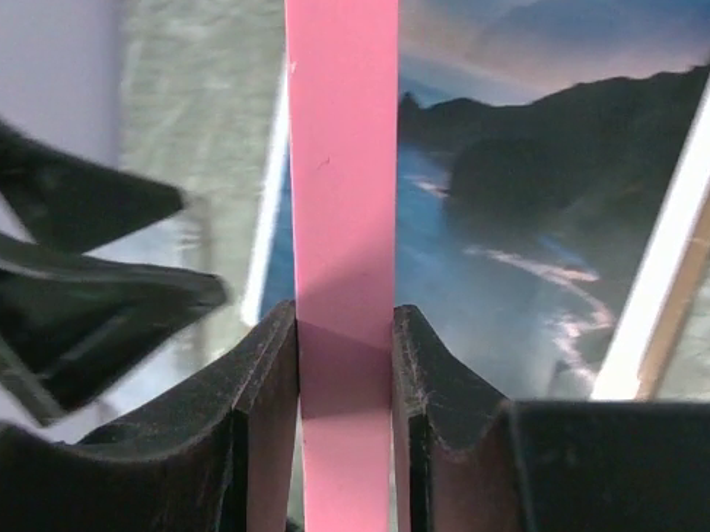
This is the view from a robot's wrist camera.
Input: Distance of the point at (x=417, y=104) from the lens? No need to be exact. Don't use digits.
Output: Forty centimetres.
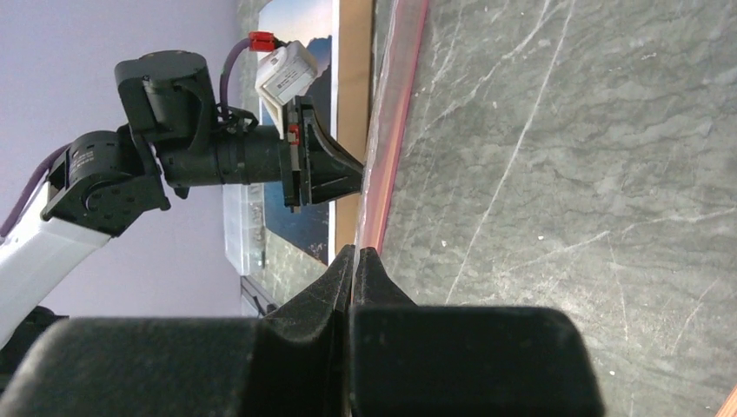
Input: Distance of the point at (x=282, y=221) from the lens? No need to be exact. Don't use digits.
Output: Sixty-six centimetres.
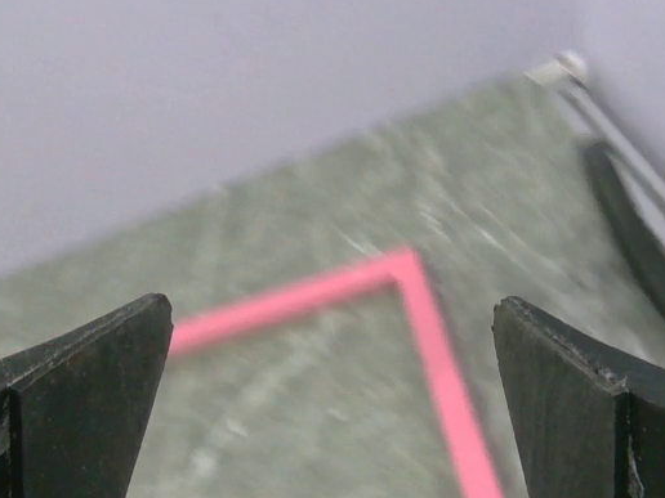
Input: Distance of the point at (x=436, y=324) from the lens? No need to be exact. Don't use digits.
Output: Forty centimetres.
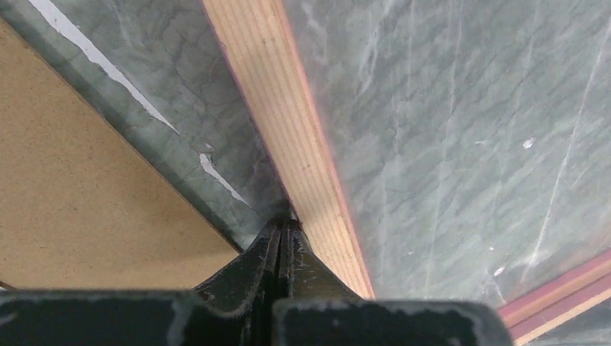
Input: Distance of the point at (x=37, y=104) from the lens? No need to be exact. Don't use digits.
Output: Ten centimetres.
